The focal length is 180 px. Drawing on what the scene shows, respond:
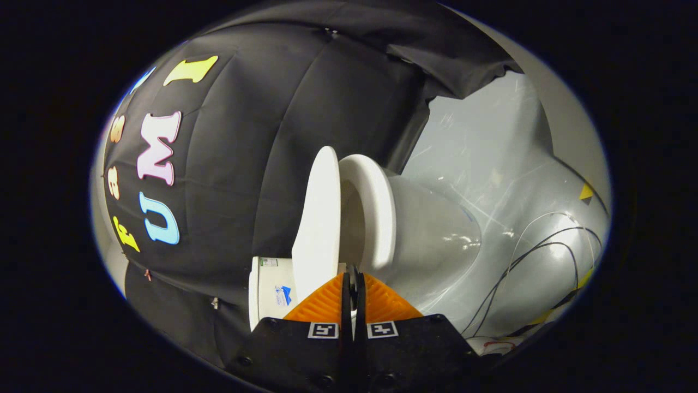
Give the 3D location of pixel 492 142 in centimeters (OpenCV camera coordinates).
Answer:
(49.8, -23.3, 44.7)

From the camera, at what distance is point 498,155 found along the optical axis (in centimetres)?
41.7

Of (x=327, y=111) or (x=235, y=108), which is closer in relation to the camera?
(x=235, y=108)

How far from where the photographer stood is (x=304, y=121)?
65.4cm

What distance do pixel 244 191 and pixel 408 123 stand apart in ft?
3.116

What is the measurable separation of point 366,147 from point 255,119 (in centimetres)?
54.5

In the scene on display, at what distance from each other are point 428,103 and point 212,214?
1353mm

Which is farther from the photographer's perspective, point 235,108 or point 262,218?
point 262,218

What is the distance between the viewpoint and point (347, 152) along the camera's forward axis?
808 mm

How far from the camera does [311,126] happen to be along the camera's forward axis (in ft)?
2.223

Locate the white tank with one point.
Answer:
(270, 295)

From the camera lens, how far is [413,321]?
0.061 meters

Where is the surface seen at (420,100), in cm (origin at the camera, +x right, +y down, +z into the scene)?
(38.9, -66.1, 82.4)

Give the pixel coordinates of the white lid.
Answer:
[319, 218]

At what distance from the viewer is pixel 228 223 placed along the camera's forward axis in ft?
2.157

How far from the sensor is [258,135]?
59.1 centimetres

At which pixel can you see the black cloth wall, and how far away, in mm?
[245,164], 614 mm

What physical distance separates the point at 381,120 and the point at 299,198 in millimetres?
609

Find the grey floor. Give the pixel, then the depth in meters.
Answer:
[491,153], 0.450 meters

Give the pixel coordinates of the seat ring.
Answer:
(376, 207)

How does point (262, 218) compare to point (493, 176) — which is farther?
point (262, 218)

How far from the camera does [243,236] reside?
2.354 ft
